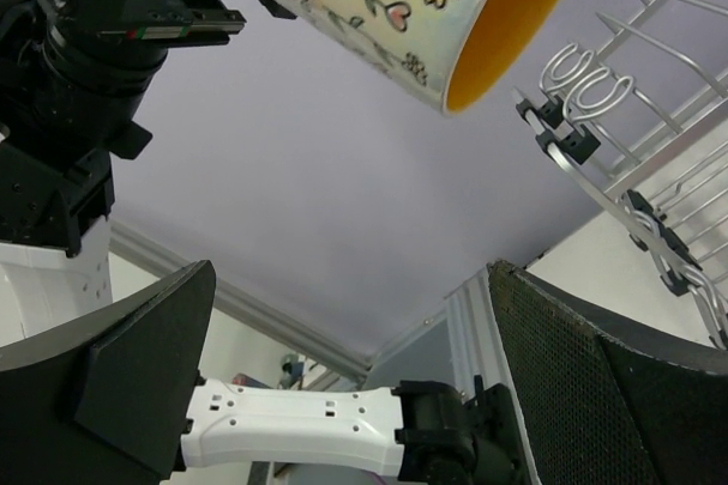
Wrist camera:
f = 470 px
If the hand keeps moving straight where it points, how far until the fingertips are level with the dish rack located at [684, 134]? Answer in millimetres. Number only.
132

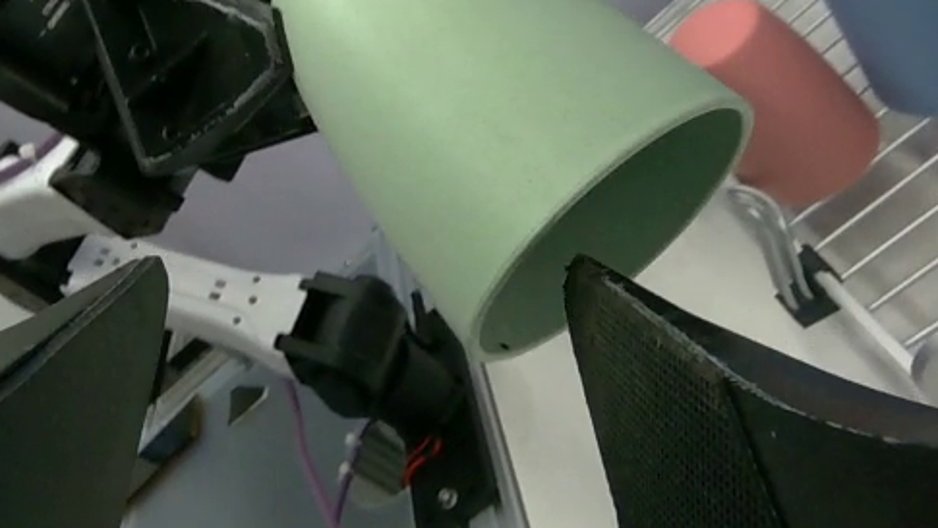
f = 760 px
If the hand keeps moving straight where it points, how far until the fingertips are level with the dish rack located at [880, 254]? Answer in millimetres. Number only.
143

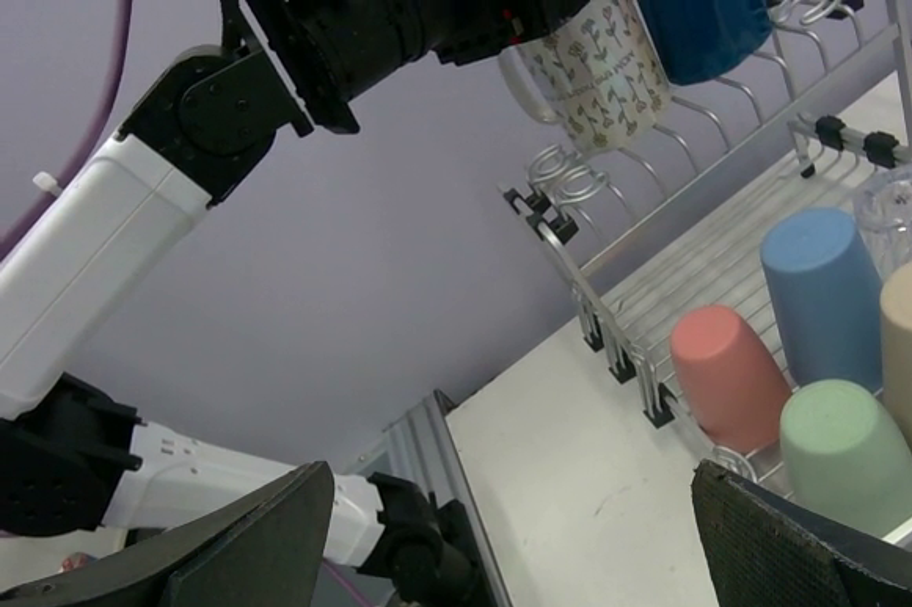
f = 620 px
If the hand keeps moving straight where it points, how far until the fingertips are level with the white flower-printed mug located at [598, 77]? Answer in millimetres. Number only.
355

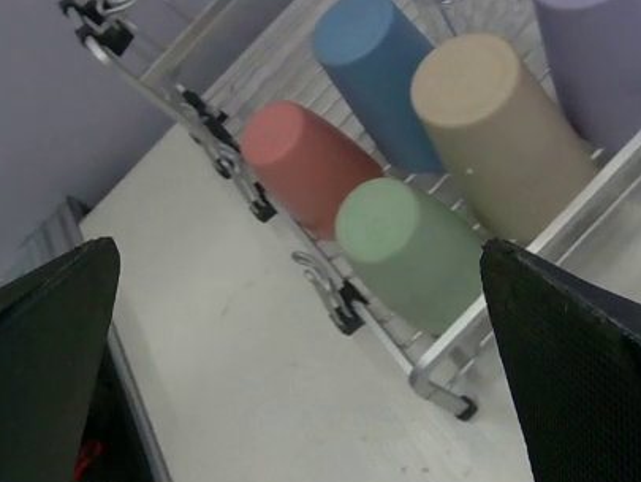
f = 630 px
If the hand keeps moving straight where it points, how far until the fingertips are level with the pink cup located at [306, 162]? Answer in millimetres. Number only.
186

